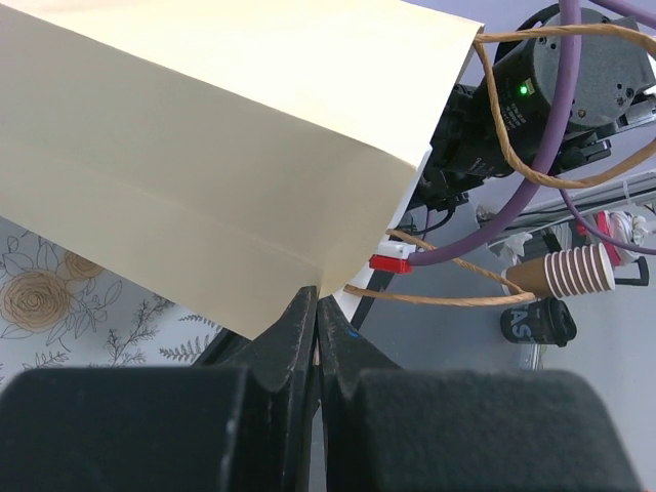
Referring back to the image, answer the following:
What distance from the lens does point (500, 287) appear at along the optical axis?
0.810m

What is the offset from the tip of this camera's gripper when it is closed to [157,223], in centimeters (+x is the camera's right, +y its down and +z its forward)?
(-6.4, -2.8, 1.1)

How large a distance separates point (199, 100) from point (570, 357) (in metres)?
2.764

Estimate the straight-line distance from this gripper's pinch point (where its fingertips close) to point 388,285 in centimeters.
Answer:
41.0

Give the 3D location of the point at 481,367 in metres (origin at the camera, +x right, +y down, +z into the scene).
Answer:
(0.271, 0.198, 0.671)

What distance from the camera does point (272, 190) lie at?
0.132 meters

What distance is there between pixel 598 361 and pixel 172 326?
2571 mm

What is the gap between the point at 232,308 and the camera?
171 millimetres

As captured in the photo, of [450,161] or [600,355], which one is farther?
[600,355]

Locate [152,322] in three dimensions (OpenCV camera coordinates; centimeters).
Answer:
(-13.1, 5.7, 31.3)

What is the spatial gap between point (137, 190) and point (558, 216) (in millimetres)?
780

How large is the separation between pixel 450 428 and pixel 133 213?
6.30 inches

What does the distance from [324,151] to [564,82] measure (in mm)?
123

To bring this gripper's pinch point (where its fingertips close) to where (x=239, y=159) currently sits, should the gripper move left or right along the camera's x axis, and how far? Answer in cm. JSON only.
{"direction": "left", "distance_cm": 2.5}

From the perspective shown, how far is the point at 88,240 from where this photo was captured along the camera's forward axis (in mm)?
184

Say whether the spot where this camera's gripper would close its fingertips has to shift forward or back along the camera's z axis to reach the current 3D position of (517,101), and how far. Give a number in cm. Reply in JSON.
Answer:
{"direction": "forward", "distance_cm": 4.9}

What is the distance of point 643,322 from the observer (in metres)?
2.208

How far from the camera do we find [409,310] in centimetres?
56.7

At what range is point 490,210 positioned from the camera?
2.613 ft

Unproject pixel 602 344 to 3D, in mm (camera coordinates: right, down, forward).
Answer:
(1607, 542, 2262)

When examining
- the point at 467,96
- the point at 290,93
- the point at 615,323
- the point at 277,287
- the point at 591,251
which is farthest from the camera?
the point at 615,323

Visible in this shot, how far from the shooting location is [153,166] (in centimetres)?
14.5

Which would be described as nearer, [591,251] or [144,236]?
[144,236]

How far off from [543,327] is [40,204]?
0.746 metres

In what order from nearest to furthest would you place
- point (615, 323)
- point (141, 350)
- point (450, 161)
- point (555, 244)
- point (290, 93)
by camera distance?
point (290, 93) < point (450, 161) < point (141, 350) < point (555, 244) < point (615, 323)

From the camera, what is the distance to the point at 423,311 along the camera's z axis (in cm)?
59.2

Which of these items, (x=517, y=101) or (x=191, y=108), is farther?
(x=517, y=101)
